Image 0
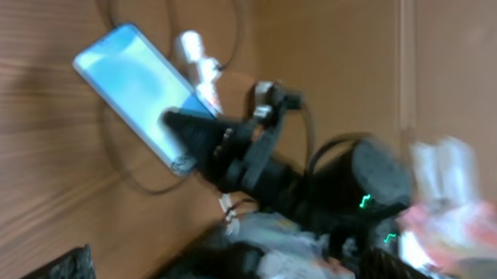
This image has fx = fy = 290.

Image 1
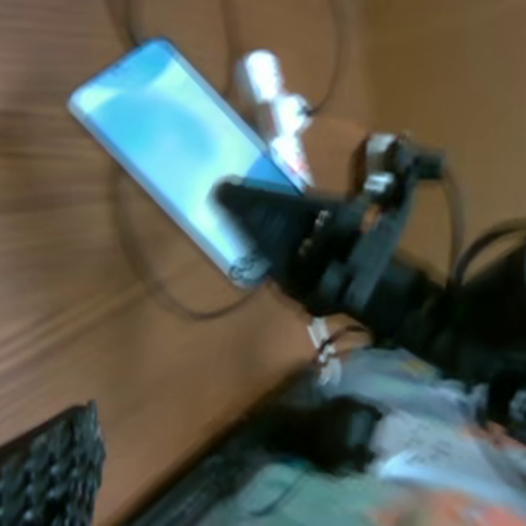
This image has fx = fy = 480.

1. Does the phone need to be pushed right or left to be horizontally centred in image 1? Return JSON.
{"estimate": "right"}
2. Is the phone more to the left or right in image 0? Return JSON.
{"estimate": "left"}
